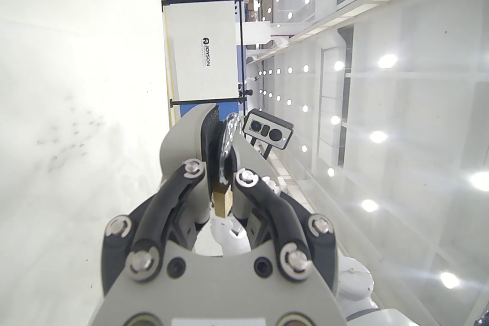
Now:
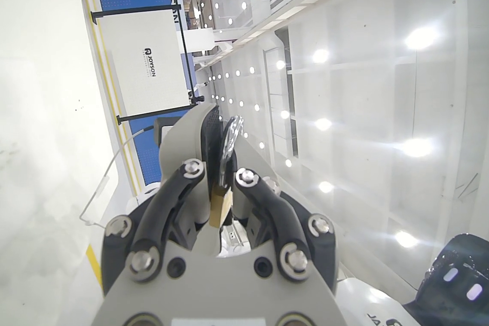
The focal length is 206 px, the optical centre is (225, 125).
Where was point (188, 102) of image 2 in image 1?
[237, 94]
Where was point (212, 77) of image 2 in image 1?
[262, 72]
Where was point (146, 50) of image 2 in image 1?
[204, 40]
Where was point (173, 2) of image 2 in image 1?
out of view
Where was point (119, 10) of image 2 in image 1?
[185, 0]
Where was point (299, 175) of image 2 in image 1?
[341, 187]
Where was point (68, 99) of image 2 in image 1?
[142, 81]
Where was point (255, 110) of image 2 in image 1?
[303, 111]
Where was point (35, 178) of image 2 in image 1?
[112, 149]
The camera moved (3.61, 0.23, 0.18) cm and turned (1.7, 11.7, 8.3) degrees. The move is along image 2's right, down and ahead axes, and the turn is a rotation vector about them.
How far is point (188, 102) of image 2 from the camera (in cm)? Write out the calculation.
In image 1: (237, 94)
Lens distortion: small
Corrected for the turn = (237, 94) rotated by (-1.7, -11.7, -8.3) degrees = (191, 102)
Parallax in x = 191 - 188 = 3 px, too small to triangulate
Estimated depth: about 306.2 cm
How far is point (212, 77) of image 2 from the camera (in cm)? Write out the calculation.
In image 1: (262, 72)
Lens distortion: small
Corrected for the turn = (262, 72) rotated by (-1.7, -11.7, -8.3) degrees = (212, 77)
Parallax in x = 212 - 212 = 0 px, too small to triangulate
Estimated depth: about 787.4 cm
